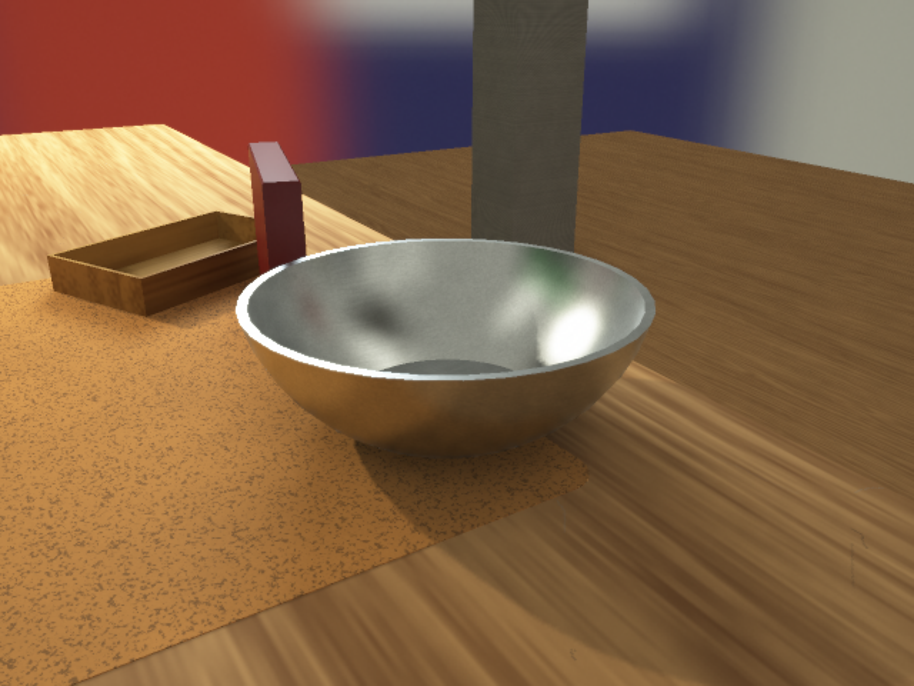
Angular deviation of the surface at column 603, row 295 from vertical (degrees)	21
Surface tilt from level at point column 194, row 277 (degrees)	90
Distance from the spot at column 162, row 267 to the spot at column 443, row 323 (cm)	17.5
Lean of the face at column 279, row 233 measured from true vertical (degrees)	0
